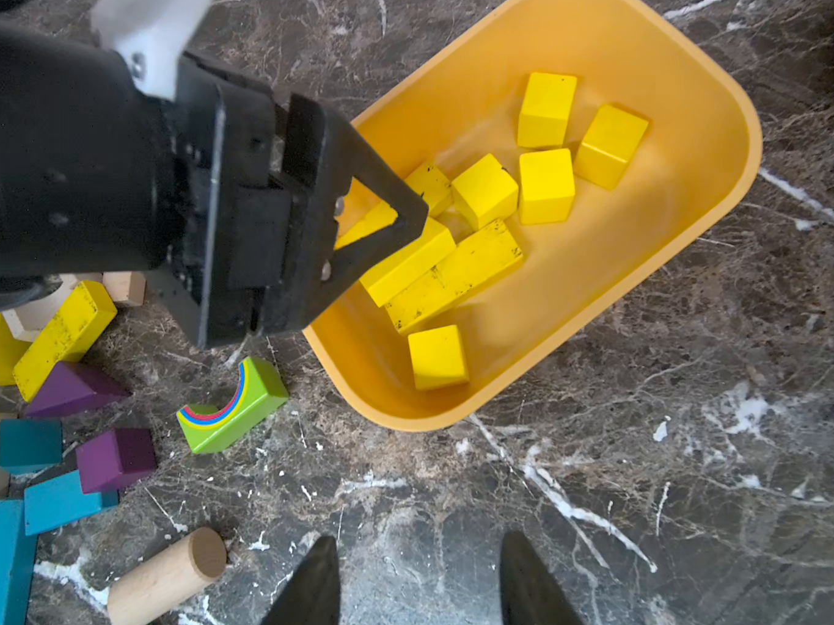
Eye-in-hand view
In gripper coordinates, the vertical delta from the gripper's pointing axis to the orange-yellow plastic bowl @ (577, 27) is 12.5 centimeters up.
To grasp the yellow bar @ (68, 335), the jaws have to slide left.
Centering the tool tip on the orange-yellow plastic bowl @ (577, 27) calls for a sideways translation of 9.3 centimeters to the right.
The z-distance from the camera to the yellow bar @ (68, 335) is 29.3 centimeters.
The axial distance from the jaws to the orange-yellow plastic bowl @ (577, 27) is 23.2 centimeters.
